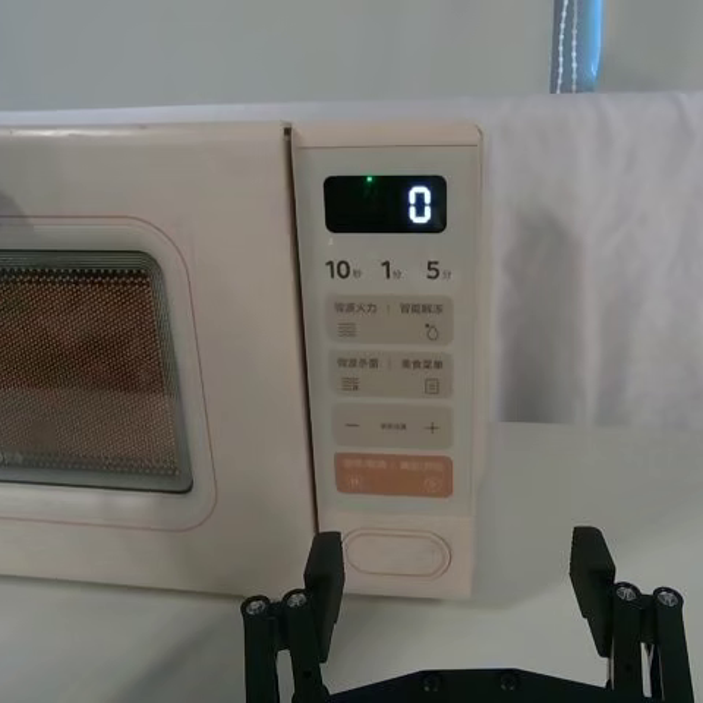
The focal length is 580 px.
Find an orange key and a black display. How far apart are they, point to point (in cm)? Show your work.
Orange key: at (394, 476), depth: about 28.8 cm
Black display: at (385, 201), depth: about 24.6 cm
Gap across the image: about 12.6 cm
Depth gap = 28.8 - 24.6 = 4.2 cm
Straight-line distance = sqrt(gap across the image^2 + depth gap^2) = sqrt(12.6^2 + 4.2^2) = 13.3 cm
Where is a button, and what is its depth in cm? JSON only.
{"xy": [394, 554], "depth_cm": 30.3}
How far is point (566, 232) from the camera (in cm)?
58.7
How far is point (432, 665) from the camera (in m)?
0.28
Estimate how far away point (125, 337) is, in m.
0.28
